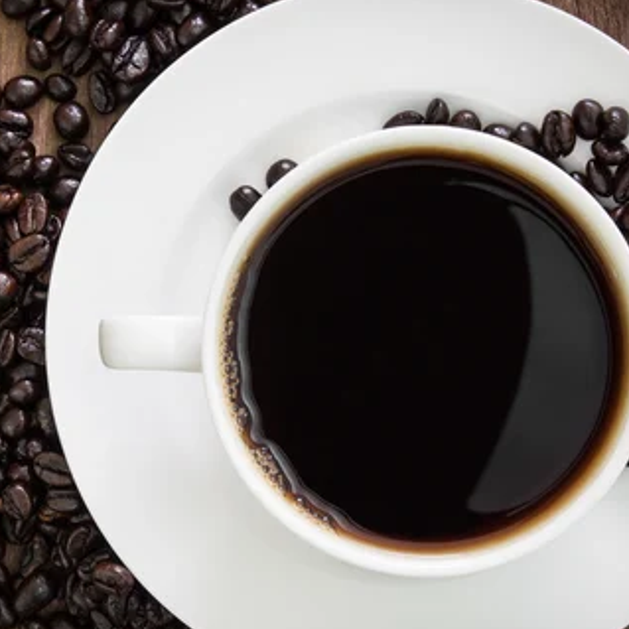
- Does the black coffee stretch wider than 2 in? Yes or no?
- yes
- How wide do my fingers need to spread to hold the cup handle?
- 0.4 in
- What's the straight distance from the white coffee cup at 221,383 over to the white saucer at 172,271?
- 1.7 in
